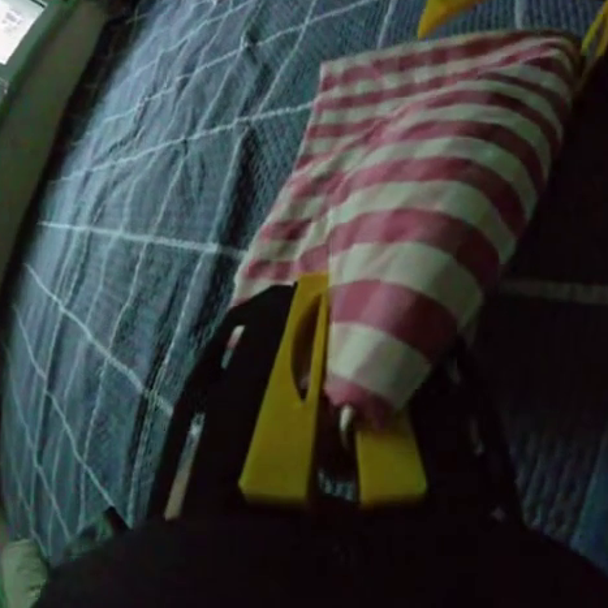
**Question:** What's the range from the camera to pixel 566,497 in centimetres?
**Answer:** 13.7 cm

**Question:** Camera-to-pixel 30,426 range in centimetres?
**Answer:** 74.2 cm

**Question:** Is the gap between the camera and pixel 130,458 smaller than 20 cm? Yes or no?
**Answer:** no

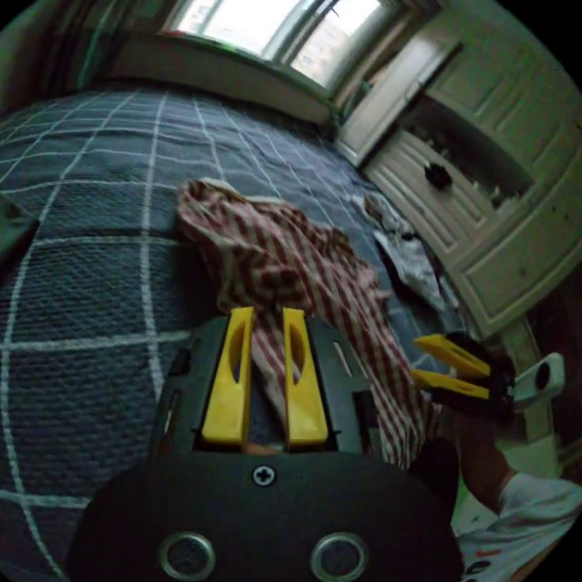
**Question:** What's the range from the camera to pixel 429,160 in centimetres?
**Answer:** 108.7 cm

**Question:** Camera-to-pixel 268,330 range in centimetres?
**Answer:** 27.3 cm

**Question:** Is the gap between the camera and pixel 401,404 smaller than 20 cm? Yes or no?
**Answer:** no

